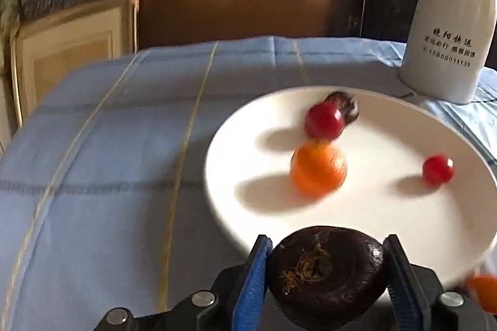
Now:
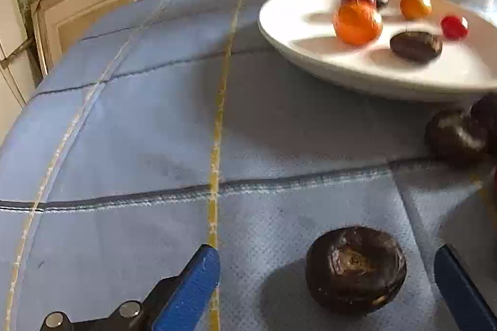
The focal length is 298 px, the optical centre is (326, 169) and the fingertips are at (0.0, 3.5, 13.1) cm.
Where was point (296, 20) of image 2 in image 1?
[250, 146]
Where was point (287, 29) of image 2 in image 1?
[236, 168]
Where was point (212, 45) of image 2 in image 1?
[162, 165]
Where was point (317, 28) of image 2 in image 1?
[273, 159]
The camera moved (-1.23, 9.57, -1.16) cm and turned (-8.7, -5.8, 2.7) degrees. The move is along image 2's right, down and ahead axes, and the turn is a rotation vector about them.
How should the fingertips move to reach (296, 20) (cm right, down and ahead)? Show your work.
Same point in image 1: (250, 146)
Lens distortion: too large to triangulate
Estimated depth ≈ 28.8 cm
Right of the camera ≈ -3.1 cm
Down from the camera ≈ -15.9 cm
Offset = (right, down, depth) − fingertips = (-3.1, -15.9, 28.8) − (0.0, 3.5, 13.1) = (-3.1, -19.4, 15.7) cm
Is that point where the fingertips would close? no
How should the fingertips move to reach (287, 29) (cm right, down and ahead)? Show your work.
Same point in image 1: (236, 168)
Lens distortion: too large to triangulate
Estimated depth ≈ 26.7 cm
Right of the camera ≈ -3.8 cm
Down from the camera ≈ -13.7 cm
Offset = (right, down, depth) − fingertips = (-3.8, -13.7, 26.7) − (0.0, 3.5, 13.1) = (-3.8, -17.2, 13.6) cm
Is that point where the fingertips would close? no
